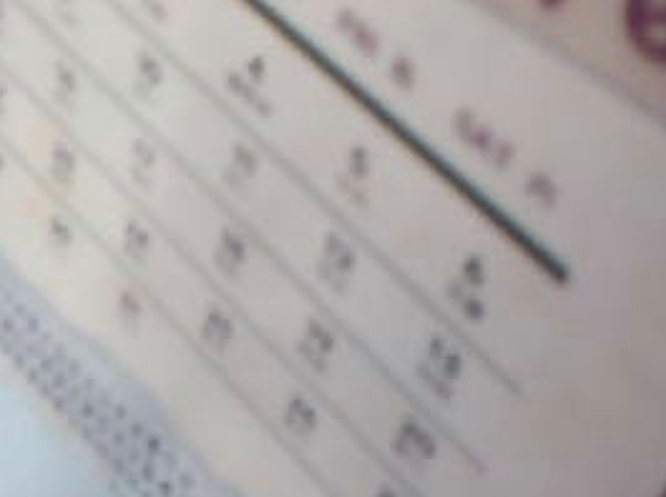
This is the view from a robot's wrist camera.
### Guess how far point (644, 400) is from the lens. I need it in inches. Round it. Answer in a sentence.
From where the picture was taken, point (644, 400) is about 3 inches away.

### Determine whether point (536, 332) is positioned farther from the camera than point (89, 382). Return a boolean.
False

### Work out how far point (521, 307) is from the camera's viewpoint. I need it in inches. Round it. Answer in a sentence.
The distance from the camera to point (521, 307) comes out to 3 inches.

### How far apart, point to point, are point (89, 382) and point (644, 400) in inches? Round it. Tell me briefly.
Point (89, 382) and point (644, 400) sit about 3 inches from each other.

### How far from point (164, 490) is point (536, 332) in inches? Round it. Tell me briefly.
Point (536, 332) and point (164, 490) sit about 3 inches from each other.

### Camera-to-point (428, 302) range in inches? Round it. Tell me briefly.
The depth of point (428, 302) is 3 inches.

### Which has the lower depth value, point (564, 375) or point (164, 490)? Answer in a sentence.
Between point (164, 490) and point (564, 375), the nearer to the camera turns out to be point (564, 375).

